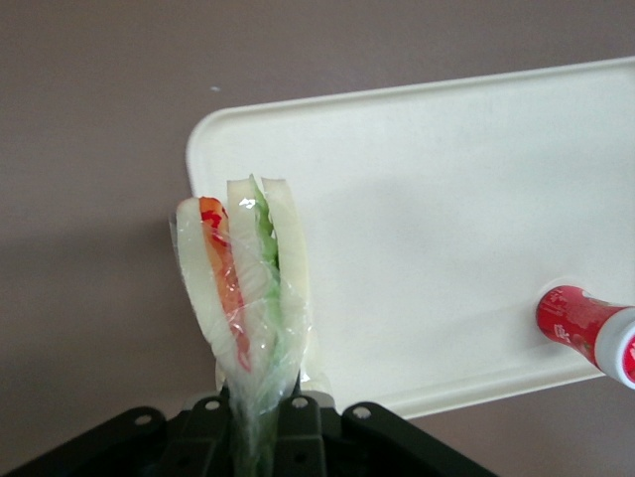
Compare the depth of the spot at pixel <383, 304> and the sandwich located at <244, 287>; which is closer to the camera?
sandwich located at <244, 287>
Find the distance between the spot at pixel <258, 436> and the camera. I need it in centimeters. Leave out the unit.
11.1
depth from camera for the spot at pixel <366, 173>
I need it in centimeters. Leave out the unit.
29.8
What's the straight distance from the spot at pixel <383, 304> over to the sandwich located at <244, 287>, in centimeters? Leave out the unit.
19.9
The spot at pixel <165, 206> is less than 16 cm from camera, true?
no
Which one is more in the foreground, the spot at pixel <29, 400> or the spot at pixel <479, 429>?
spot at pixel <29, 400>
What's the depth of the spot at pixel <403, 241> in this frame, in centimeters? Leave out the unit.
31.1
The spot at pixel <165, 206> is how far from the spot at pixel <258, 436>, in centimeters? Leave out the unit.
21.5
